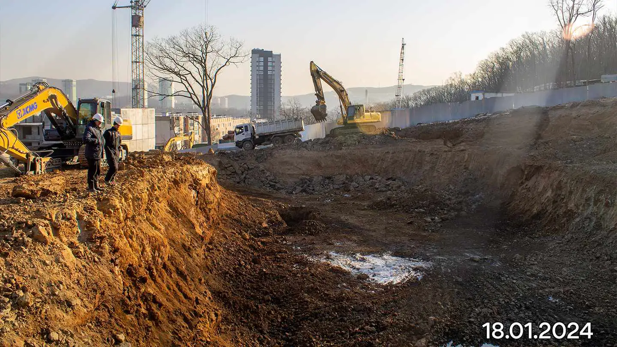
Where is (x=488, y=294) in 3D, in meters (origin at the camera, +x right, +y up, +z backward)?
(3.37, -2.27, -8.85)

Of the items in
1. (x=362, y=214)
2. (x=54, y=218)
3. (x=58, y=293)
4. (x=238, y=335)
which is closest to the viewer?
(x=58, y=293)

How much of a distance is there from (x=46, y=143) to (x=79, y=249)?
948cm

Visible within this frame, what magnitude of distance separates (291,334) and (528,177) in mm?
11288

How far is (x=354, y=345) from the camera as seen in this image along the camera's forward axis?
7.24 meters

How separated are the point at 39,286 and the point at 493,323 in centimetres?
666

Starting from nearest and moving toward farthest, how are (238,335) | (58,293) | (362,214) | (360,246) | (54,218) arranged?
(58,293) < (54,218) < (238,335) < (360,246) < (362,214)

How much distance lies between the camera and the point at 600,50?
53.5 meters

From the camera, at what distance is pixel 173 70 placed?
39.5m

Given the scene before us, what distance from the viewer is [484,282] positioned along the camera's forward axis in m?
9.43

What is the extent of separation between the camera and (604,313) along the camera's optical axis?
8.00 meters

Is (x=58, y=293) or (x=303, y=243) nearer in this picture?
(x=58, y=293)

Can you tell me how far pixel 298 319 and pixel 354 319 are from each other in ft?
3.09

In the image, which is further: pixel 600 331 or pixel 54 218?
pixel 600 331

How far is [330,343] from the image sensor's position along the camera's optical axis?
730cm

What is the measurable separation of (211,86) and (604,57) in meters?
43.8

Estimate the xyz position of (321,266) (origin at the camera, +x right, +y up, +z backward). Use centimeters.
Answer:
(28, -204, -1038)

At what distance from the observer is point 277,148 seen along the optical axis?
25.0 metres

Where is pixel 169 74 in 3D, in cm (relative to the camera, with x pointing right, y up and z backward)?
(-1174, 840, -4009)

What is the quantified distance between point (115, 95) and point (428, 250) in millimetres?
27795

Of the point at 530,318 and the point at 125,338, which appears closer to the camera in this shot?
the point at 125,338

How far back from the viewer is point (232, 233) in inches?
483

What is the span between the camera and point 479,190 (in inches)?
698
